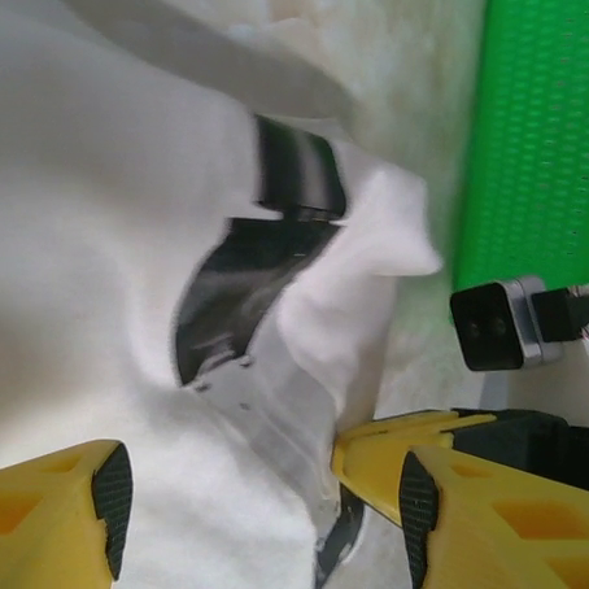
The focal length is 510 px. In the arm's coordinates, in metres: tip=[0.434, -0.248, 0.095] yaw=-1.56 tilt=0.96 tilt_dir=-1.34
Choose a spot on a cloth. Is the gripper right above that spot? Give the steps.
Cloth: pixel (49, 180)
Spot straight below the gripper: (105, 395)
Gap right in the image ~ -0.007 m
Gap up in the image ~ 0.050 m
Image right, in the arm's axes = (cos(yaw), sin(yaw)) = (cos(-1.56), sin(-1.56)) = (0.011, -1.000)
Image up, in the arm's axes = (-sin(yaw), cos(yaw)) = (1.000, 0.011)
Move = gap right * image right + gap up * image up = -0.007 * (0.011, -1.000) + 0.050 * (1.000, 0.011) = (0.050, 0.008) m
New position = tip + move = (0.434, -0.248) + (0.050, 0.008) = (0.484, -0.240) m
Length of the move = sqrt(0.050**2 + 0.008**2) = 0.051 m
Lined up (within 0.02 m)? 0.051 >= 0.02, so no
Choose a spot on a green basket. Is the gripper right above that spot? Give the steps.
Green basket: pixel (576, 34)
Spot straight below the gripper: (105, 395)
Gap right in the image ~ 0.320 m
Gap up in the image ~ 0.121 m
Image right, in the arm's axes = (cos(yaw), sin(yaw)) = (cos(-1.56), sin(-1.56)) = (0.011, -1.000)
Image up, in the arm's axes = (-sin(yaw), cos(yaw)) = (1.000, 0.011)
Move = gap right * image right + gap up * image up = 0.320 * (0.011, -1.000) + 0.121 * (1.000, 0.011) = (0.125, -0.319) m
New position = tip + move = (0.434, -0.248) + (0.125, -0.319) = (0.559, -0.567) m
Length of the move = sqrt(0.125**2 + (-0.319)**2) = 0.343 m
Lined up (within 0.02 m)? 0.343 >= 0.02, so no
